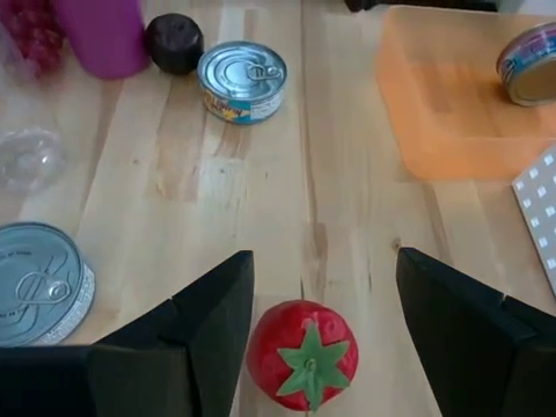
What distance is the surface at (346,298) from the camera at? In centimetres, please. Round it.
Estimated at 29 centimetres.

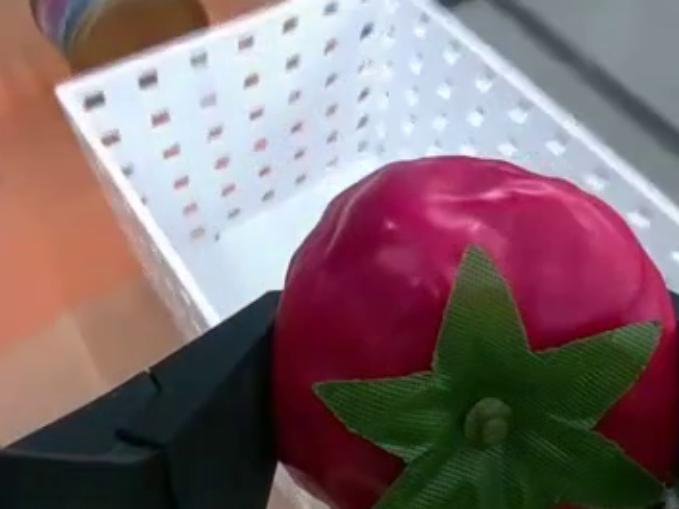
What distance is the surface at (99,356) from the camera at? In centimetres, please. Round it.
Estimated at 30 centimetres.

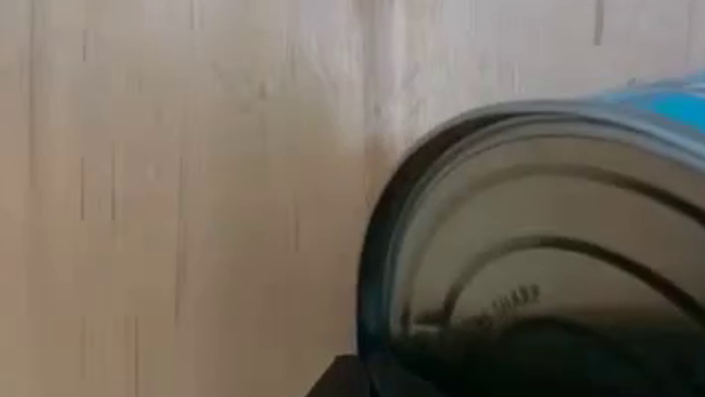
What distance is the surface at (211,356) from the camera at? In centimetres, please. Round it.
Estimated at 11 centimetres.

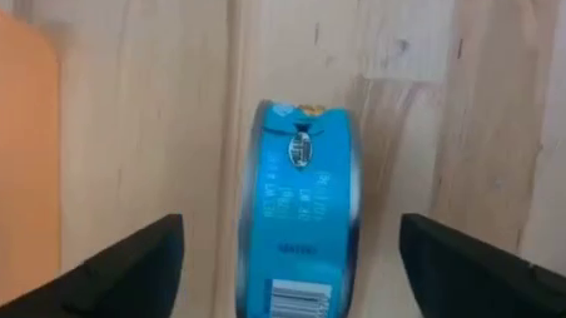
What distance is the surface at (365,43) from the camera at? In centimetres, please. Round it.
Estimated at 19 centimetres.

